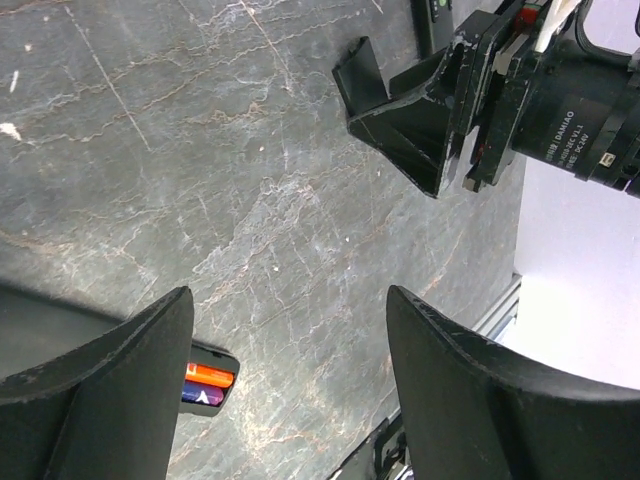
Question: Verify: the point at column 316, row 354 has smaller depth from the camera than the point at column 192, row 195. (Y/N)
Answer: N

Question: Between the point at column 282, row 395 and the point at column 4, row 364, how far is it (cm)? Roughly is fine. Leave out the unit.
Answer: 19

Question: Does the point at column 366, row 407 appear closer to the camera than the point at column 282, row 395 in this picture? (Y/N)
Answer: N

